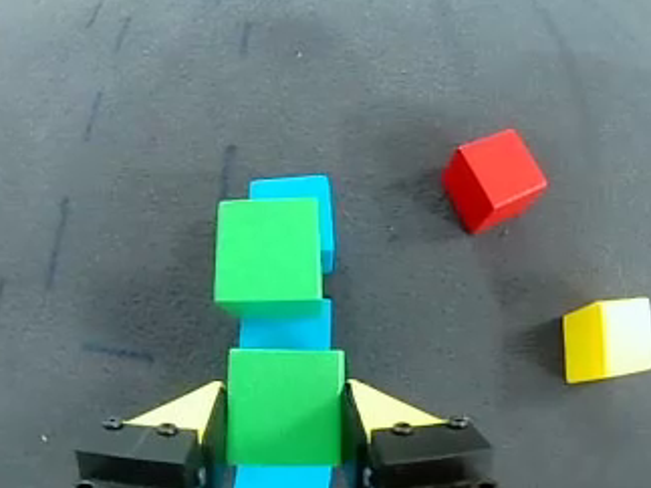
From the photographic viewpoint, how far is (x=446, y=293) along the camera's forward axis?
0.174 metres

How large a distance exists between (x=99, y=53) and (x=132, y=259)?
0.147 meters

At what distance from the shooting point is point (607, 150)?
201 millimetres

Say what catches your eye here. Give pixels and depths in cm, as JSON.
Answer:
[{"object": "green cube", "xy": [287, 408], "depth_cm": 9.8}]

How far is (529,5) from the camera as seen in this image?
24.1 cm

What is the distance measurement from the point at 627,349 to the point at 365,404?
0.118m

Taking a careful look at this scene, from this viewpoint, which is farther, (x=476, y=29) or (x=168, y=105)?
(x=476, y=29)

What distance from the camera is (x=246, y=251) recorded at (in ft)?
0.382

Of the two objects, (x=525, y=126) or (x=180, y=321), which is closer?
(x=180, y=321)

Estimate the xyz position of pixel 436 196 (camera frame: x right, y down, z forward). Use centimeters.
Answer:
(5.1, -2.1, 18.9)

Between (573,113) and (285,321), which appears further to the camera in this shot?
(573,113)

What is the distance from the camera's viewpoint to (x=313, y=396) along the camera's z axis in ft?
0.328

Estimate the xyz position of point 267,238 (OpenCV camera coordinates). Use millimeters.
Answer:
(-16, -1, 118)

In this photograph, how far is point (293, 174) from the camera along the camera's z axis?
192 mm

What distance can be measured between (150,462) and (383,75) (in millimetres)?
206

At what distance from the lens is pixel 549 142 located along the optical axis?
201mm

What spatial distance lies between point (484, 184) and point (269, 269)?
9.4 cm

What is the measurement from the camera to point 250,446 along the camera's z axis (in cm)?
9.6
